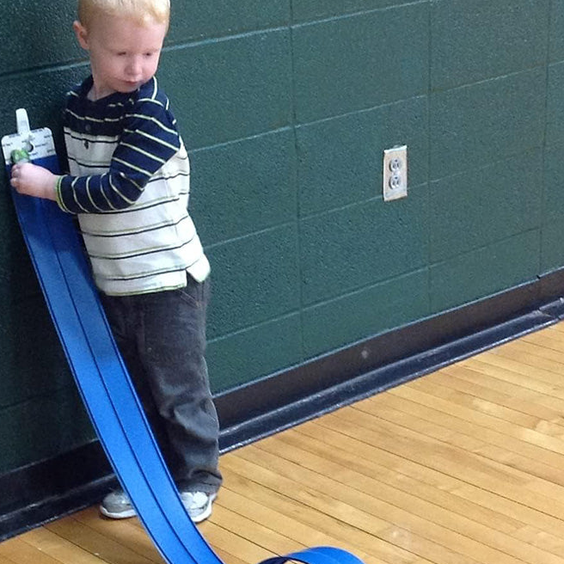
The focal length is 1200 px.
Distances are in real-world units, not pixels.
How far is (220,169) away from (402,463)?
793 mm

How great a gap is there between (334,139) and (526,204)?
797mm

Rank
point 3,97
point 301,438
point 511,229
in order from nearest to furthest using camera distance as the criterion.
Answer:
point 3,97 → point 301,438 → point 511,229

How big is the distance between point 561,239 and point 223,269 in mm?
1282

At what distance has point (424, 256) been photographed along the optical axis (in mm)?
3287

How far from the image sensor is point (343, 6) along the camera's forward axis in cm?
289

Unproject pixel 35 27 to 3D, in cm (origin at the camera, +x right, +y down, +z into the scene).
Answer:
(-48, -50, 237)

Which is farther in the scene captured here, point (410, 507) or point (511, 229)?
point (511, 229)

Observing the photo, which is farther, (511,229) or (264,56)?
(511,229)

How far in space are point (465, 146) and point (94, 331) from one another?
1.30 m

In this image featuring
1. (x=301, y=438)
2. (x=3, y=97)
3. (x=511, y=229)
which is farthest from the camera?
(x=511, y=229)

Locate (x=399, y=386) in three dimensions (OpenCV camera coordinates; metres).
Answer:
(0.31, 0.28, 3.18)

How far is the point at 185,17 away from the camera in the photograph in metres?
2.59

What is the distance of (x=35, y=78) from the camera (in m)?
2.40

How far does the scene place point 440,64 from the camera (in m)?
3.15

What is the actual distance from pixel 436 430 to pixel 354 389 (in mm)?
309

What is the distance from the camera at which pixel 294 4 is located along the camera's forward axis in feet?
9.15

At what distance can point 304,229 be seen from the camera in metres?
2.97

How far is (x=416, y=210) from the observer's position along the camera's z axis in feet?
10.6

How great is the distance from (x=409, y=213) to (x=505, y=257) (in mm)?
440

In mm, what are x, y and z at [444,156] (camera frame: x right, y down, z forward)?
(440, -341, 3250)

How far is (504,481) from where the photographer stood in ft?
8.71
